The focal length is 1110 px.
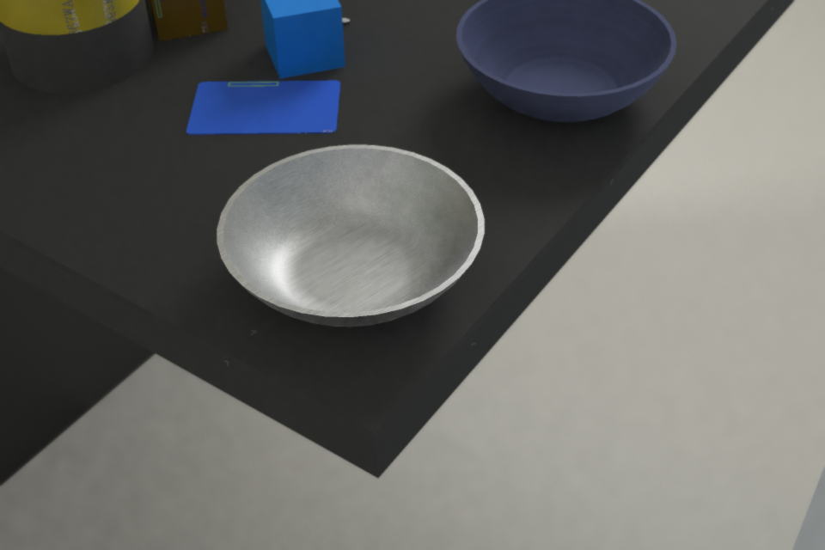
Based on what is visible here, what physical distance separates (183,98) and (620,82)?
26.0 centimetres

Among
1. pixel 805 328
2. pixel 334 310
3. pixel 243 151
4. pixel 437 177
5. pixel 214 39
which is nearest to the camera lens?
pixel 334 310

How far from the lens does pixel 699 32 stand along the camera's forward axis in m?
0.710

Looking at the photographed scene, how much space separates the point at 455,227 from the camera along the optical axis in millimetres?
542

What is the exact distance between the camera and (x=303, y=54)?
671mm

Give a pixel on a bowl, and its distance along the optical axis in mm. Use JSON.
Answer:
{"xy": [351, 234], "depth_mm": 562}

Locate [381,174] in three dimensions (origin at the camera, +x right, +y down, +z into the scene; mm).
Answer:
(-16, -51, 569)

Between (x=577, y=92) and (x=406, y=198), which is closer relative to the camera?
(x=406, y=198)

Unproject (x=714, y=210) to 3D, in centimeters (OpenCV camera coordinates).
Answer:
(54.6, -11.7, 200.3)

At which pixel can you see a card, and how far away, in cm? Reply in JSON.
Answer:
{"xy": [265, 107], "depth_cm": 65.2}

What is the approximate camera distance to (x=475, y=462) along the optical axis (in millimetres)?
1591

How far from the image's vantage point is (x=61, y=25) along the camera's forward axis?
2.089ft

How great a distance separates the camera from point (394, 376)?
495 mm

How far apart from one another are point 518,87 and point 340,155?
4.15 inches

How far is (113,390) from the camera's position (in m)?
1.703

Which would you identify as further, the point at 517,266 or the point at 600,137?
the point at 600,137

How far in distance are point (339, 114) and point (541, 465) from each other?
1.033m

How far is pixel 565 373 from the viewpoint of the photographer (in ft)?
5.630

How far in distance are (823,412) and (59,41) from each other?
4.400 ft
